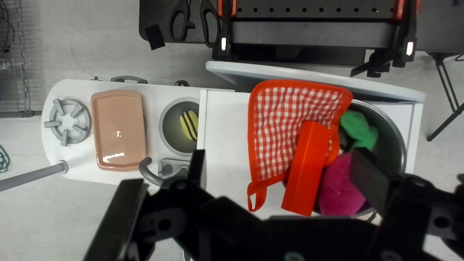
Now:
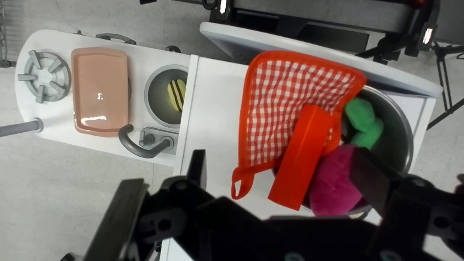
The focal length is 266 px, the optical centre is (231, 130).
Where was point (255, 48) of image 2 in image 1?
[255, 77]
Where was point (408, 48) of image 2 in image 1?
[394, 61]
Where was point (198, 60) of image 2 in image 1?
[206, 93]
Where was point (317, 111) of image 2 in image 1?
[314, 126]
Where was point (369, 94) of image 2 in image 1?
[359, 106]
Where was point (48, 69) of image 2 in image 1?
[70, 114]
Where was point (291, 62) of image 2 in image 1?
[286, 88]
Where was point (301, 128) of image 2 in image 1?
[303, 142]
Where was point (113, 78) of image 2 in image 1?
[129, 116]
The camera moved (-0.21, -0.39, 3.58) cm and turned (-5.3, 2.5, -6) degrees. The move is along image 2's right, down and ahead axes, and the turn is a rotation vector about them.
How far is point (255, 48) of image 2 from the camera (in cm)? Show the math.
Same point in image 1: (255, 77)
Lens distortion: small
Without the rotation = (255, 77) rotated by (5.3, -2.5, 6) degrees = (251, 53)
Parallax in y = 53 - 48 = 5 px, too small to triangulate
Depth by eye ≈ 28.3 cm
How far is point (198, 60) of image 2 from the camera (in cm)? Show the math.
Same point in image 1: (206, 93)
Lens distortion: small
Without the rotation = (206, 93) rotated by (5.3, -2.5, 6) degrees = (199, 64)
Parallax in y = 64 - 60 = 4 px, too small to triangulate
Depth by eye ≈ 29.9 cm
